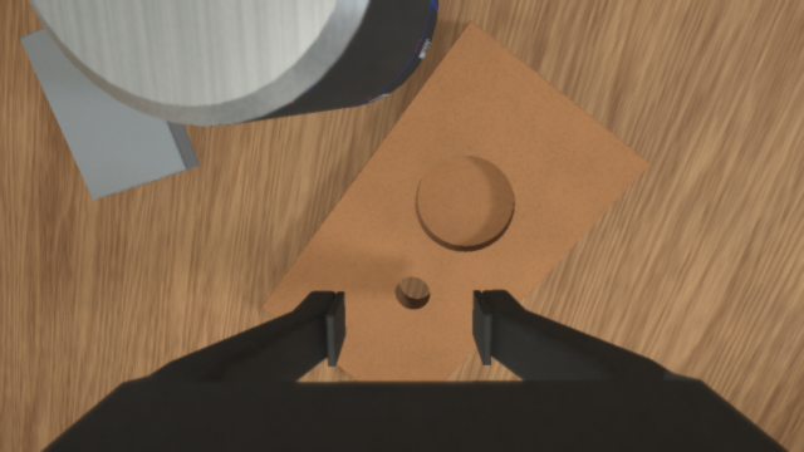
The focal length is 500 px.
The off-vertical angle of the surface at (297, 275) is 90°.
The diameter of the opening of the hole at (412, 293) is 1.4cm.
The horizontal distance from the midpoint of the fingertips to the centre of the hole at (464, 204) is 3.2cm.
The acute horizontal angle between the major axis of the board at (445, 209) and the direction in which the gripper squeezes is 52°.
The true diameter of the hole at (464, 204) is 3.8cm.
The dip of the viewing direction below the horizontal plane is 72°.
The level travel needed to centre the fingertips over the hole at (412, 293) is 1.0cm.
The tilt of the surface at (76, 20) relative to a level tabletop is 0°.
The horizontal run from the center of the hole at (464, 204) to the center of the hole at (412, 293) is 4.2cm.
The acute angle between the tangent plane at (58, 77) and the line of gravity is 90°.
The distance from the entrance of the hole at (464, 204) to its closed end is 0.8cm.
